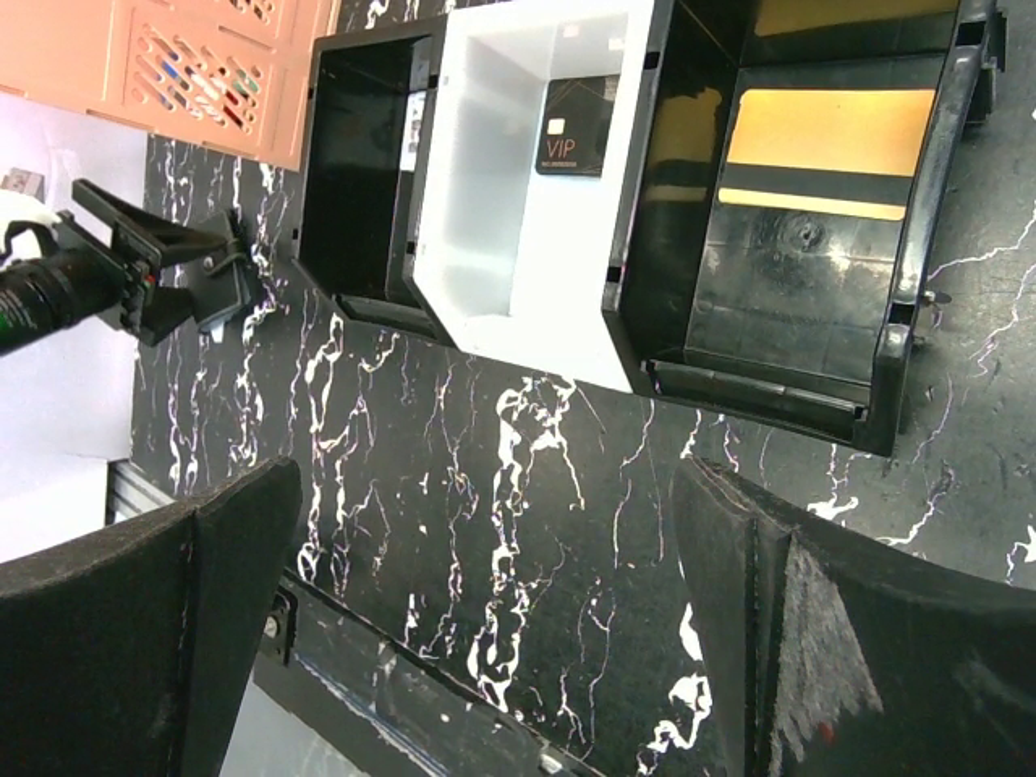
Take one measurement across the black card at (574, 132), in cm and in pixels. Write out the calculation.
Actual size ≈ 5.3 cm
Endpoints: (569, 173), (583, 78)
Apparent size = sqrt((583 - 569)^2 + (173 - 78)^2) = 96 px
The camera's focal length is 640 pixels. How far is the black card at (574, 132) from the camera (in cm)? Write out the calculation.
Distance = focal length * actual size / apparent size = 640 * 5.3 / 96 = 35.3 cm
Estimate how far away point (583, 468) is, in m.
0.382
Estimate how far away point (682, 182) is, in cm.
29.5
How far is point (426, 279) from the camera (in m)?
0.351
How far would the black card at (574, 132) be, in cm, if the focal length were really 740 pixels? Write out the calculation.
Distance = focal length * actual size / apparent size = 740 * 5.3 / 96 = 40.9 cm
